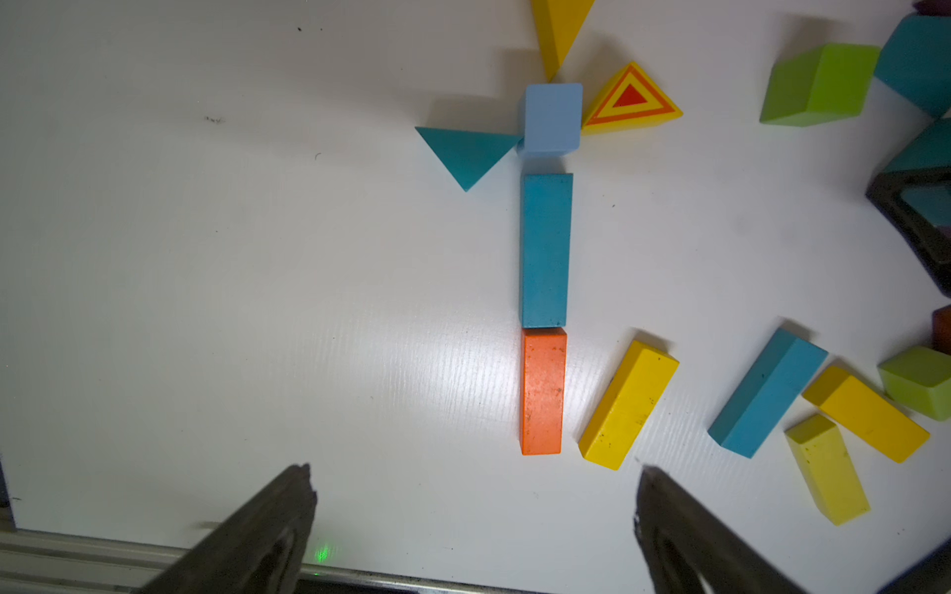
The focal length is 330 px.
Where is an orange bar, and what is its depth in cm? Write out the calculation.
Location: (543, 341)
Opposite edges: (543, 454), (544, 328)
Size in the image = √((544 − 543)² + (454 − 328)²) = 126 px
Physical size ≈ 9.1 cm
Depth = focal length × physical size / size in the image = 330 × 9.1 / 126 = 23.8 cm
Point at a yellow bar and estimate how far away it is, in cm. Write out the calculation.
Location: (645, 372)
Opposite edges: (596, 463), (657, 350)
Size in the image = √((657 − 596)² + (463 − 350)²) = 128 px
Physical size ≈ 9.1 cm
Depth = focal length × physical size / size in the image = 330 × 9.1 / 128 = 23.5 cm
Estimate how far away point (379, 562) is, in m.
0.286
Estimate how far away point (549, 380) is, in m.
0.229
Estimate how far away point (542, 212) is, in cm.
20.0
